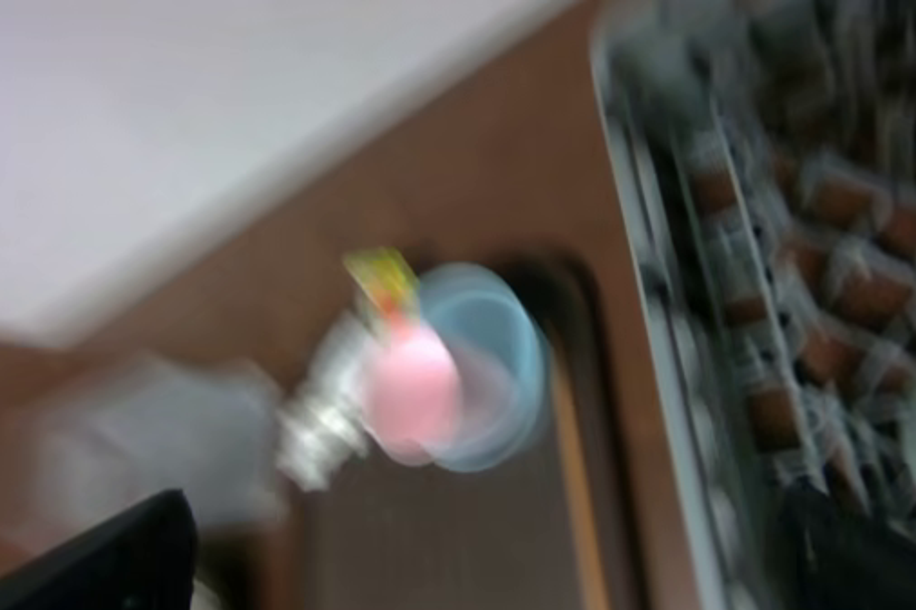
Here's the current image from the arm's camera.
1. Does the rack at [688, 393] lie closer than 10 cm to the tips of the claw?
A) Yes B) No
B) No
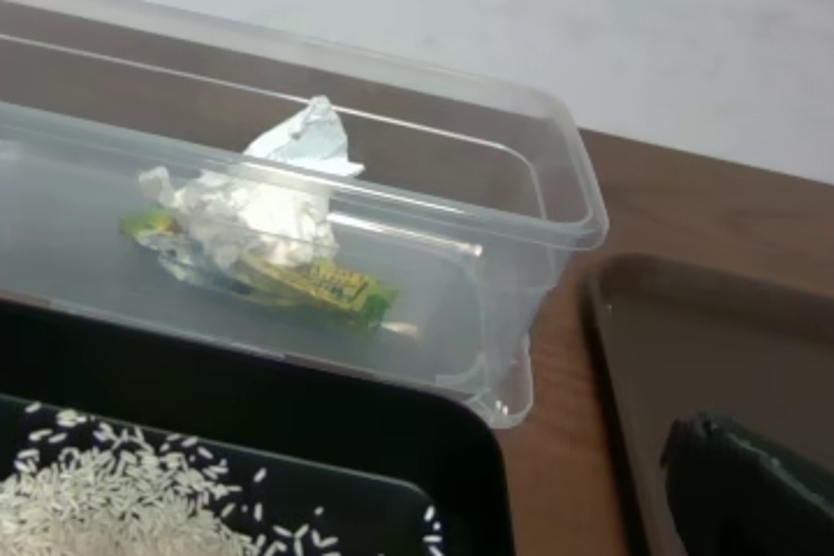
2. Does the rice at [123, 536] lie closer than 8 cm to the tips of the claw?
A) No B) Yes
A) No
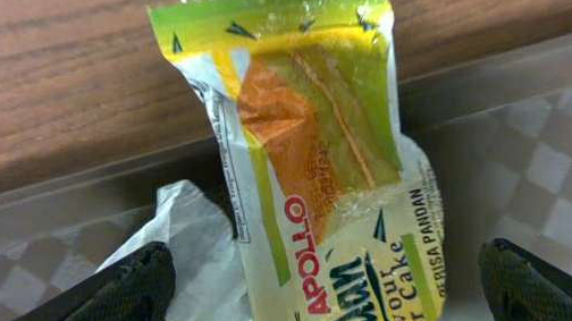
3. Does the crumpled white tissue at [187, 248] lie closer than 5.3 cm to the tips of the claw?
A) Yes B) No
A) Yes
